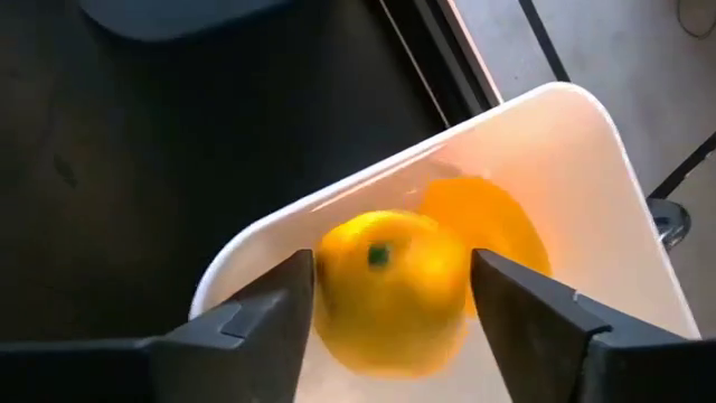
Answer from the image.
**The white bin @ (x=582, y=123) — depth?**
12.2 cm

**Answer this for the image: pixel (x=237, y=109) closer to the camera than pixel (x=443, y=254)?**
no

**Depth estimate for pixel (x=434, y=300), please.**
10.1 cm

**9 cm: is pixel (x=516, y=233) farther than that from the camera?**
yes

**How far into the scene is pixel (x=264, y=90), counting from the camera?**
16.4 cm

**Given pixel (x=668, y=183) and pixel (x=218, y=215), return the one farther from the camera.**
pixel (x=668, y=183)

